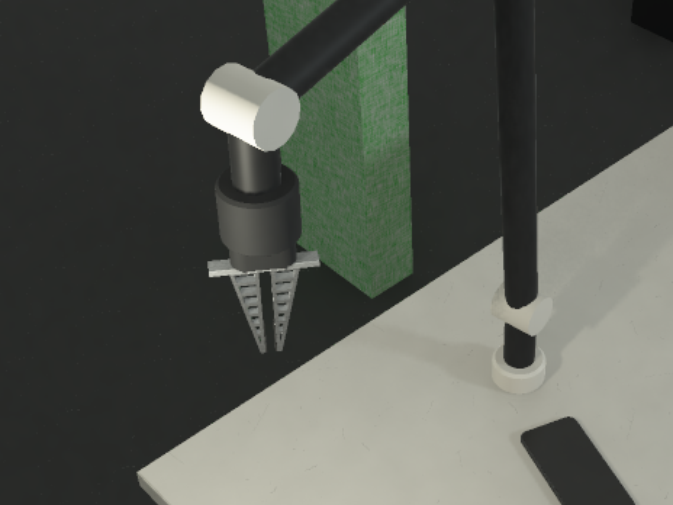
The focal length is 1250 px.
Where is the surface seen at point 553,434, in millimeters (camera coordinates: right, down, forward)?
(265, 223, 1511)

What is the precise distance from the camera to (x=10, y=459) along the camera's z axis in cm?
236.1

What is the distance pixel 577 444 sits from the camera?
1.50m

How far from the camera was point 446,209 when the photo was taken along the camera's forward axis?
2837 millimetres

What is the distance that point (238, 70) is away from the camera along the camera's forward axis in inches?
38.33

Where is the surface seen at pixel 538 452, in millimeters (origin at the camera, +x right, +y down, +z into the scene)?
(244, 241, 1492)

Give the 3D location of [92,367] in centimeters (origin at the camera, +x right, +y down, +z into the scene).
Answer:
(-48.5, 23.0, 252.7)

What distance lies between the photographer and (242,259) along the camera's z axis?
105.3cm

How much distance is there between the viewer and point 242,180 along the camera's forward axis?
1002 mm

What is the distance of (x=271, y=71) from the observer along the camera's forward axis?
0.97 meters

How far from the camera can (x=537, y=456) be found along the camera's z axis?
4.879ft

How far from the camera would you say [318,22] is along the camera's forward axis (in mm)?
1004
